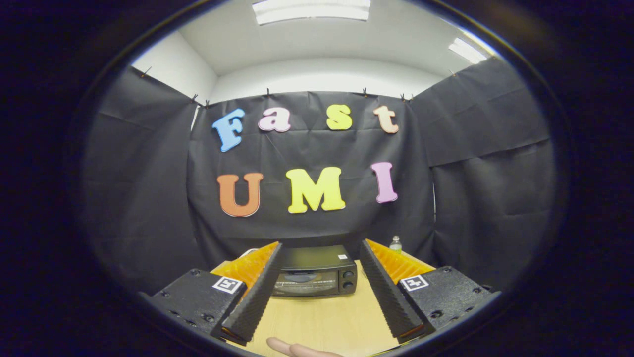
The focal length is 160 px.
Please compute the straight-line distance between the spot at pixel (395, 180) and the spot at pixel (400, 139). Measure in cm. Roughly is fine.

39 centimeters.

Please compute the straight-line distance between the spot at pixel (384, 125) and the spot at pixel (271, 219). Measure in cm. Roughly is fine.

117 centimeters.

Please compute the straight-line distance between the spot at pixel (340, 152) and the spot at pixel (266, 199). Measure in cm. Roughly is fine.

60 centimeters.

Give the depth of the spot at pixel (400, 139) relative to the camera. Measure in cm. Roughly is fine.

112 centimeters.

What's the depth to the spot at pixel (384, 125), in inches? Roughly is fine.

46 inches.

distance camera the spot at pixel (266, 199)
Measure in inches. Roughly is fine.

37 inches.

